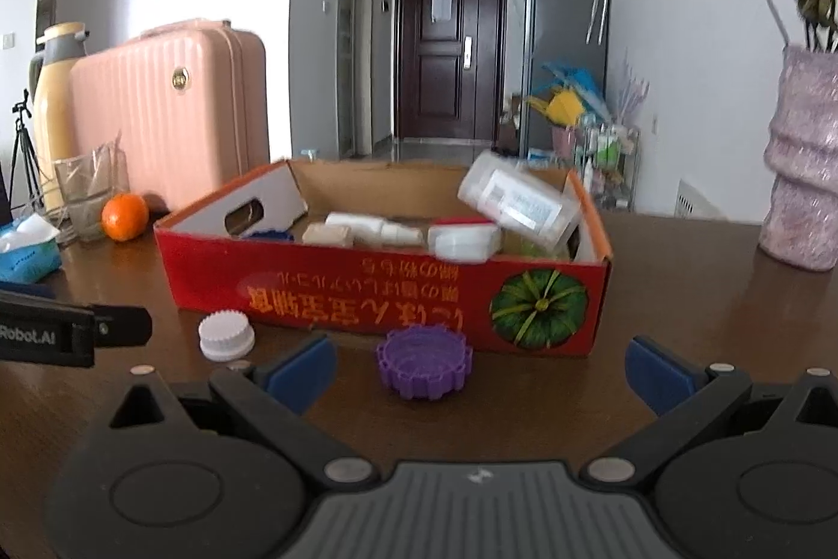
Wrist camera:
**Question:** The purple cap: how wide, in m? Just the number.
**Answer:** 0.053

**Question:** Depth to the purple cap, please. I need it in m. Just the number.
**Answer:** 0.240

